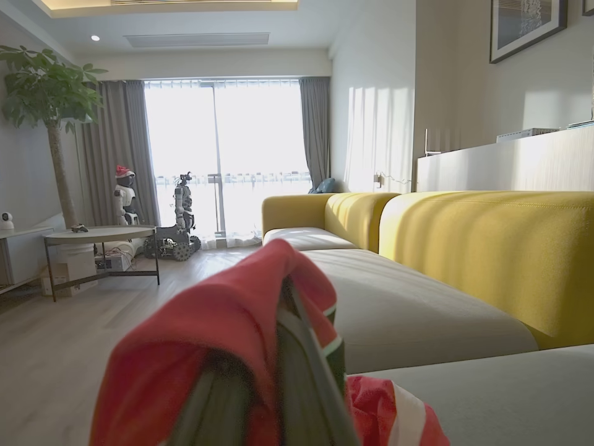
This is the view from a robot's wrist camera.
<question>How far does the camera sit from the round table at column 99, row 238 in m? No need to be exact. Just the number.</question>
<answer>1.9</answer>
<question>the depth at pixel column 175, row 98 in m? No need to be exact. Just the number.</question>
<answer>3.6</answer>
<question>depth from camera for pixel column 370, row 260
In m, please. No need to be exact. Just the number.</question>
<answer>1.5</answer>
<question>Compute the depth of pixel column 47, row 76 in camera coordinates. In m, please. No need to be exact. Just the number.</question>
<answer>2.3</answer>
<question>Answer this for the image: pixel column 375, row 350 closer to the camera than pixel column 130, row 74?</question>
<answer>Yes.</answer>
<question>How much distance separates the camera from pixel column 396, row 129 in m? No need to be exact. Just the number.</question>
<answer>2.2</answer>
